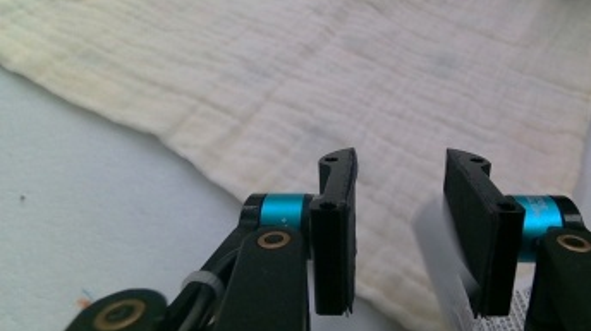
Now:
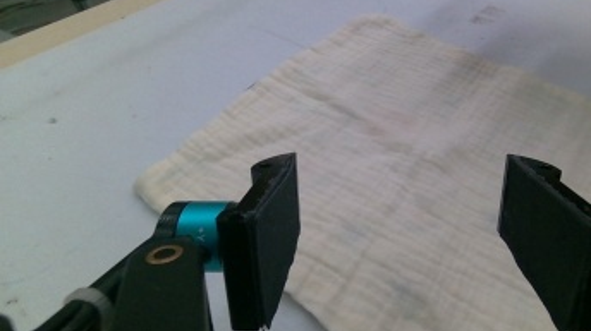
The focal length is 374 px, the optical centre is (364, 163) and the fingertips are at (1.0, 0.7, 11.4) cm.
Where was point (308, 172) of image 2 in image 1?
[206, 14]
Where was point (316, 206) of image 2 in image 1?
[210, 46]
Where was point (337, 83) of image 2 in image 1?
out of view
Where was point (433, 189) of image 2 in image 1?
[366, 29]
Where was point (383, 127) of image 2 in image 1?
out of view
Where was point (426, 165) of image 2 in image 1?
[359, 5]
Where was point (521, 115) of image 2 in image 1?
out of view
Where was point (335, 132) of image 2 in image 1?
out of view
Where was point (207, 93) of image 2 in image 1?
out of view
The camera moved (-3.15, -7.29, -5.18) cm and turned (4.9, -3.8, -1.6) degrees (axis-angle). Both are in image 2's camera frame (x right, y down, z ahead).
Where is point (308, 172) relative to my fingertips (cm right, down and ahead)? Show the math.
Match in image 1: (206, 14)
Lens distortion: small
Corrected for the turn = (206, 14) rotated by (-4.9, 3.8, 1.6) degrees = (242, 49)
Parallax in y = 49 - 172 = -123 px
Pixels from centre = 49 - 163 = -114 px
Depth = (focal length × move down - pixels from centre × move ahead) / parallax = (374 × (-7.29) - (-114) × (-5.18)) / (-123) = (-2726.46 - 590.52) / (-123) = -3316.98 / (-123) = 27.0 cm
Right of the camera = (x - centre x) × depth / focal length = (308 - 364) × 27.0 / 374 = -4.0 cm
Down from the camera = (y - centre y) × depth / focal length = (172 - 163) × 27.0 / 374 = 0.6 cm
Offset = (right, down, depth) - fingertips = (-4.0, 0.6, 27.0) - (1.0, 0.7, 11.4) = (-5.0, -0.1, 15.6) cm
If I closed now, would that point be between the fingertips? no
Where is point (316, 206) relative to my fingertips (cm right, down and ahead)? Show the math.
Match in image 1: (210, 46)
Lens distortion: small
Corrected for the turn = (210, 46) rotated by (-4.9, 3.8, 1.6) degrees = (244, 79)
Parallax in y = 79 - 206 = -127 px
Pixels from centre = 79 - 163 = -84 px
Depth = (focal length × move down - pixels from centre × move ahead) / parallax = (374 × (-7.29) - (-84) × (-5.18)) / (-127) = (-2726.46 - 435.12) / (-127) = -3161.58 / (-127) = 24.9 cm
Right of the camera = (x - centre x) × depth / focal length = (316 - 364) × 24.9 / 374 = -3.2 cm
Down from the camera = (y - centre y) × depth / focal length = (206 - 163) × 24.9 / 374 = 2.9 cm
Offset = (right, down, depth) - fingertips = (-3.2, 2.9, 24.9) - (1.0, 0.7, 11.4) = (-4.2, 2.2, 13.5) cm
If I closed now, would that point be between the fingertips? no
